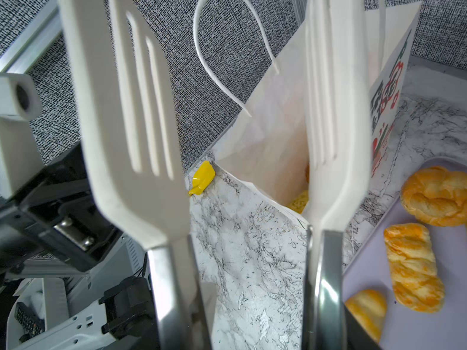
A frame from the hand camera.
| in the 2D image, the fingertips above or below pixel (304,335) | above |
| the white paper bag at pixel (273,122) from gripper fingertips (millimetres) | 183 |
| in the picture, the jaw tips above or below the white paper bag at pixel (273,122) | below |
